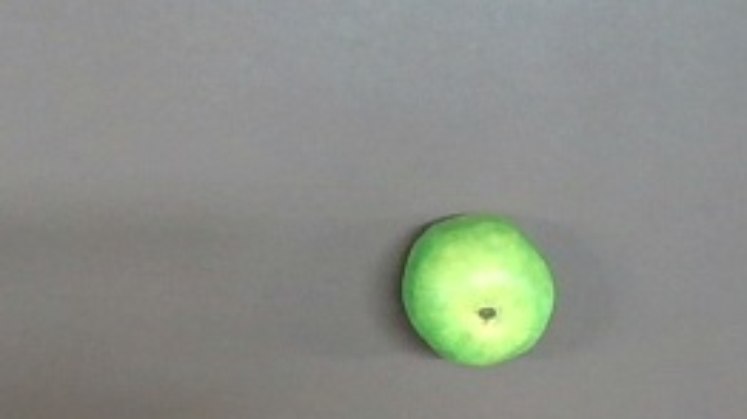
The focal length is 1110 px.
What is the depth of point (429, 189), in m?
0.61
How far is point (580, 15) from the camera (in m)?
0.58
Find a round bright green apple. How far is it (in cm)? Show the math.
Pixel: (474, 275)
Edge pixels: (442, 220), (511, 357)
Apparent span = sqrt((511 - 442)^2 + (357 - 220)^2) = 153 px
Real span ≈ 8.0 cm
Distance from the camera = focal length * real span / apparent span = 1110 * 8.0 / 153 = 58.0 cm
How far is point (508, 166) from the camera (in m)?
0.60
